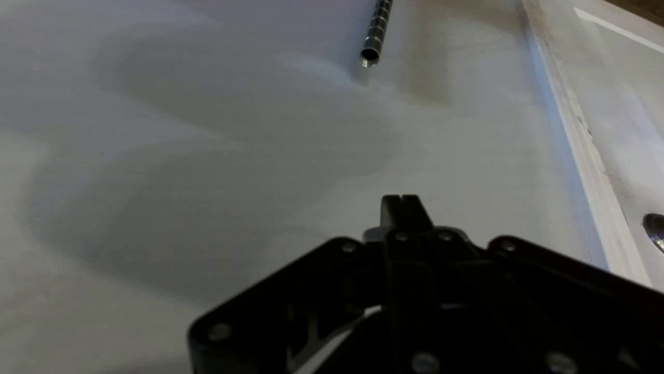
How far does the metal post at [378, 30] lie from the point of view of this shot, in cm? That's 45.3 cm.
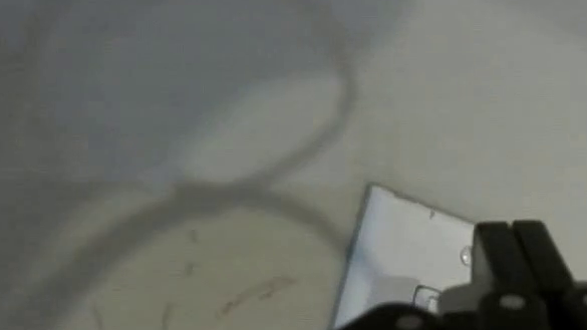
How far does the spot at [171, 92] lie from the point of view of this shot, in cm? That's 23.5 cm.
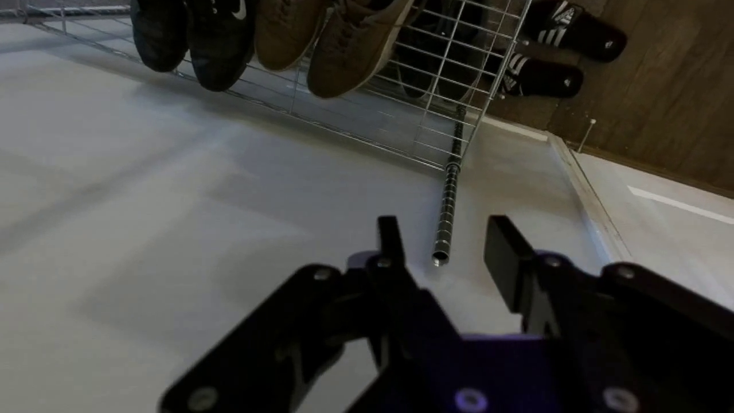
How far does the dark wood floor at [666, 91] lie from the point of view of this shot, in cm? That's 115.6 cm.
